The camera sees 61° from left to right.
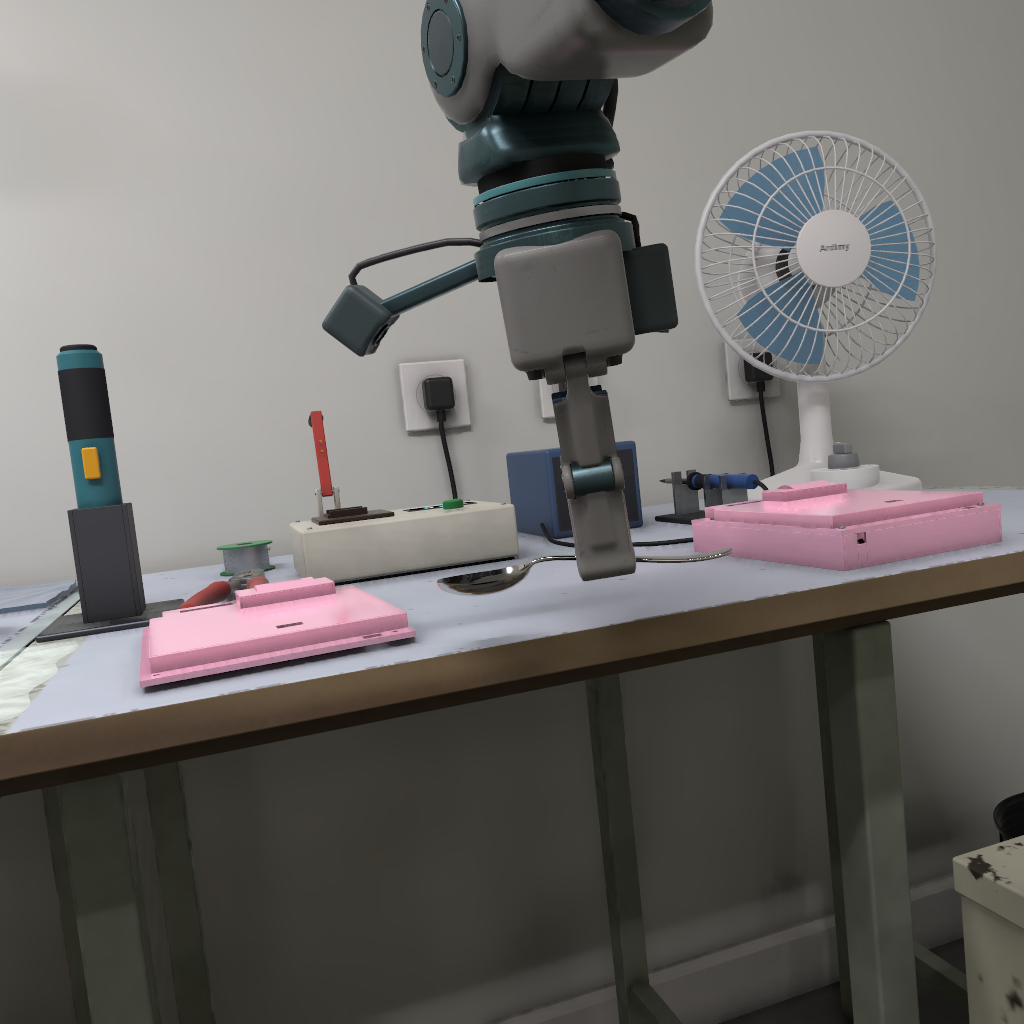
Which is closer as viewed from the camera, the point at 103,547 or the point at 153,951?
the point at 103,547

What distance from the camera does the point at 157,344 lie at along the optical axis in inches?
38.69

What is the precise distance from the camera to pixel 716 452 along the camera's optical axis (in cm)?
121.7

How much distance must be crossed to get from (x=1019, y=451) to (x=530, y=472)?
0.936m

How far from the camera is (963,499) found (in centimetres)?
58.0

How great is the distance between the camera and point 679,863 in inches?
48.16

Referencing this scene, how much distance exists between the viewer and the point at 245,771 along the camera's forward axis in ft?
3.383

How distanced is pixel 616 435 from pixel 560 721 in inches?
15.35

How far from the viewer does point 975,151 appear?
1342 mm

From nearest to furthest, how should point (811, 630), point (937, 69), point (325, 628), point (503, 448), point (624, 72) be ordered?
point (624, 72), point (325, 628), point (811, 630), point (503, 448), point (937, 69)

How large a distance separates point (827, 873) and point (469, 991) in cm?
56.3

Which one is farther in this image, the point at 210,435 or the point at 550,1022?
the point at 550,1022

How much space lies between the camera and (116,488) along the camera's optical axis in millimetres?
619

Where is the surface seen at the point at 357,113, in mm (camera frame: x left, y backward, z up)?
(186, -1043, 479)

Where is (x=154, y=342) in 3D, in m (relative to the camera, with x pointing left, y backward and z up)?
(0.404, -0.982, 0.192)

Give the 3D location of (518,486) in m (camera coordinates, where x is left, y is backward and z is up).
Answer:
(-0.007, -0.945, 0.028)

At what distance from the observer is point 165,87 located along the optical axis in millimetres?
975

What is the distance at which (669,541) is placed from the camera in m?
0.733

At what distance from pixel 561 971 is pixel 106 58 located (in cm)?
125.0

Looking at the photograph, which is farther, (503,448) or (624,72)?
(503,448)

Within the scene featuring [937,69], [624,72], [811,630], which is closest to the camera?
[624,72]

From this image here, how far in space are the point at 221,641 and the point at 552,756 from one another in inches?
31.14

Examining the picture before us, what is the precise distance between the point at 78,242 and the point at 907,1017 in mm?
1060
